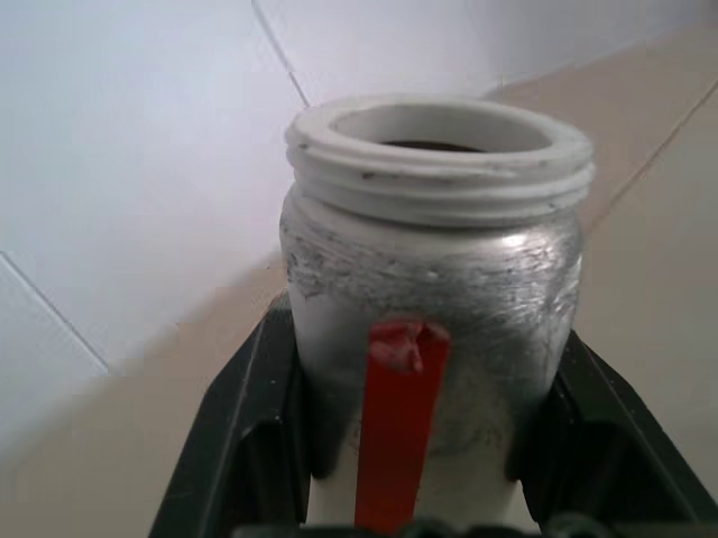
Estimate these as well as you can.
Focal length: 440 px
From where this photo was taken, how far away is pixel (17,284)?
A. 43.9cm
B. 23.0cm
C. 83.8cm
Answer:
A
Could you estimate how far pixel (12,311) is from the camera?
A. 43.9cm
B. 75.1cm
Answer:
A
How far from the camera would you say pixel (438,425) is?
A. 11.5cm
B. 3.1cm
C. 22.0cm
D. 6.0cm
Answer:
D
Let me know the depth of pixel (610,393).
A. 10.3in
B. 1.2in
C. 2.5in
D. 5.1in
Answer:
C
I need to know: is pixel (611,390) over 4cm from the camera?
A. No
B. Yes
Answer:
B
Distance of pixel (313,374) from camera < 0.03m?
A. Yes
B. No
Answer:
B
